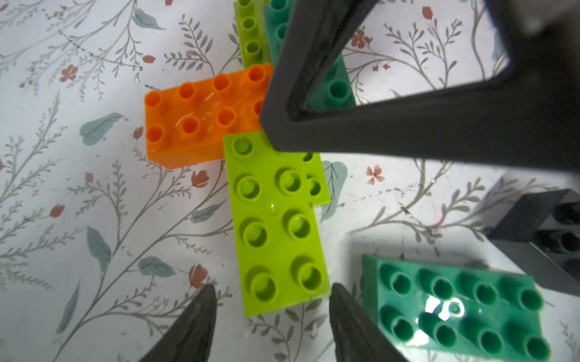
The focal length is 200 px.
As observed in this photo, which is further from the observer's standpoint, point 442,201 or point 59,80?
point 59,80

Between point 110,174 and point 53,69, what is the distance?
0.338ft

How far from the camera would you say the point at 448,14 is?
13.1 centimetres

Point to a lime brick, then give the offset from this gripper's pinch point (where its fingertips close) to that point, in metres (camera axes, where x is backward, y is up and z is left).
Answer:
(275, 225), offset (0.018, 0.034, 0.000)

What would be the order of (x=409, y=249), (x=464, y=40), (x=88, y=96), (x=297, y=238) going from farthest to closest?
(x=88, y=96) → (x=464, y=40) → (x=409, y=249) → (x=297, y=238)

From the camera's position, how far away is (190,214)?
120mm

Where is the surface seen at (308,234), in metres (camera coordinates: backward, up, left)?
(-0.076, -0.019, -0.012)

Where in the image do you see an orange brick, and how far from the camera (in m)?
[200,115], 0.095 m

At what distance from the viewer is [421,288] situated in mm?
92

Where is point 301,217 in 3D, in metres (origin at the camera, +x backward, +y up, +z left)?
(-0.077, -0.014, -0.009)

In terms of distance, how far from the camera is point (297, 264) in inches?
2.93

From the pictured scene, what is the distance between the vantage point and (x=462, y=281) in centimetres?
9.3

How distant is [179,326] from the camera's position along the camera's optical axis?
6.8 cm

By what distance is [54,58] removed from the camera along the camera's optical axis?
15.8 cm

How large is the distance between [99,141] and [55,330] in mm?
108

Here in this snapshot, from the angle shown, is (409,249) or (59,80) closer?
(409,249)

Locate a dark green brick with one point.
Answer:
[337, 89]

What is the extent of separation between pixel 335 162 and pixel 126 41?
0.174 m

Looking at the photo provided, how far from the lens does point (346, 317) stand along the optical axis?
0.074 metres

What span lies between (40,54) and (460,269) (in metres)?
0.312
